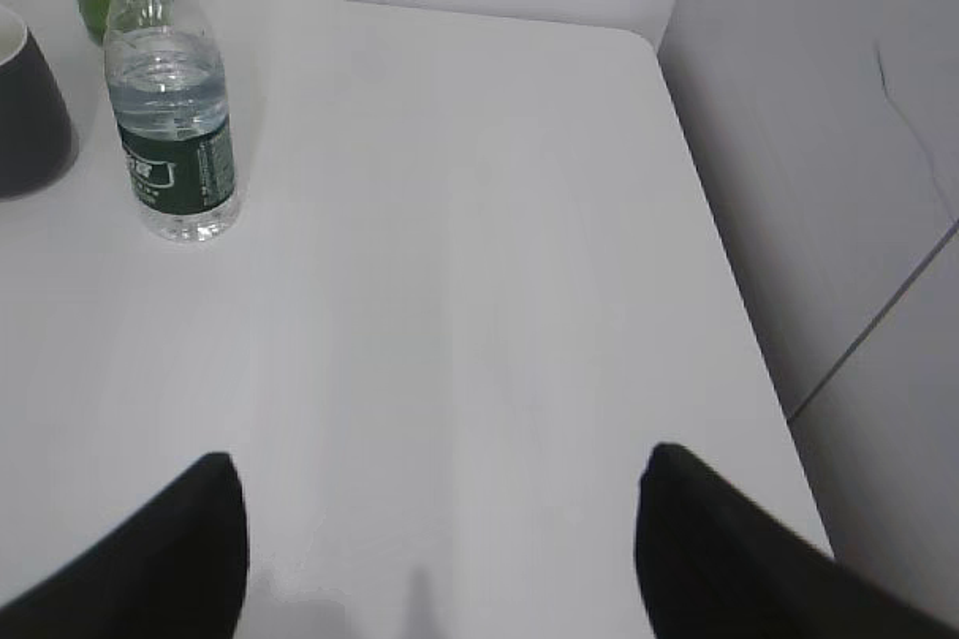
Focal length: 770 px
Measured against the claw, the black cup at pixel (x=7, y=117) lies left.
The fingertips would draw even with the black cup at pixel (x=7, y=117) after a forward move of 13 inches.
